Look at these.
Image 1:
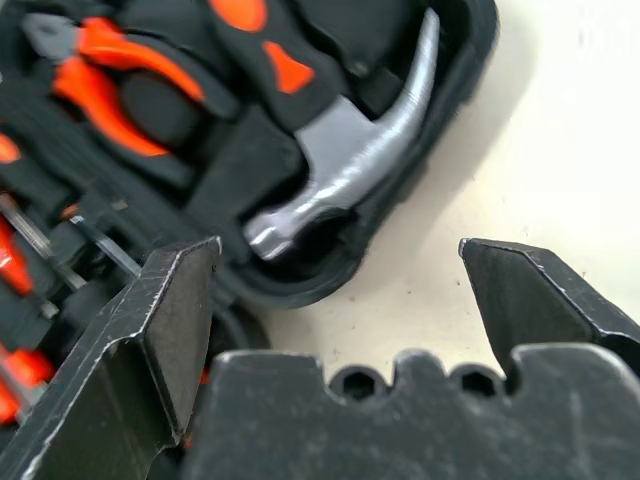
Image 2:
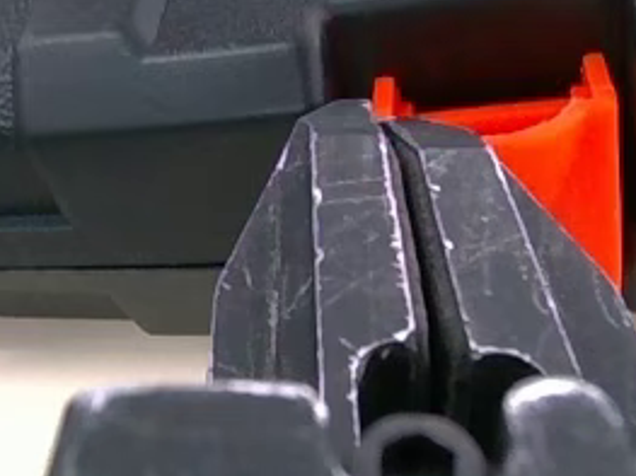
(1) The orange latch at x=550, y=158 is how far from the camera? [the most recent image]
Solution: 115 millimeters
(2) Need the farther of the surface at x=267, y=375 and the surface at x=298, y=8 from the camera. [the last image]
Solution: the surface at x=298, y=8
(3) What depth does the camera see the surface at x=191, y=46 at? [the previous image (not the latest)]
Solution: 164 millimeters
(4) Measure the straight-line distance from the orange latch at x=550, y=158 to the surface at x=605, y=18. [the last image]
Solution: 19 millimeters
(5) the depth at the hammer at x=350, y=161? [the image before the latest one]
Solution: 142 millimeters
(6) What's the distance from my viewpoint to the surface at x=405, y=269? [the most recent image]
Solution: 68 millimeters
